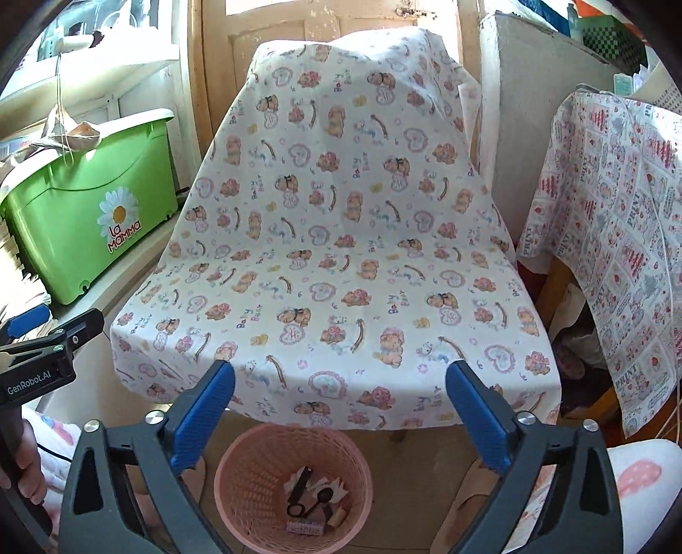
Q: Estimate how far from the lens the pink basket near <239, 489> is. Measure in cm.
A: 32.7
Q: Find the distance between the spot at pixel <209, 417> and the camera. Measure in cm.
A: 8.0
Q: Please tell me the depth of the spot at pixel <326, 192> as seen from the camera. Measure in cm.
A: 37.4
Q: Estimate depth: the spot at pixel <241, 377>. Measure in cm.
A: 23.4
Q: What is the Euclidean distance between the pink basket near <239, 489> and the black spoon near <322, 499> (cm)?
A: 19.0
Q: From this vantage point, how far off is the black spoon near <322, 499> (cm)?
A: 41.8
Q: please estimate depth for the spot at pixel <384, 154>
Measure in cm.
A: 33.4
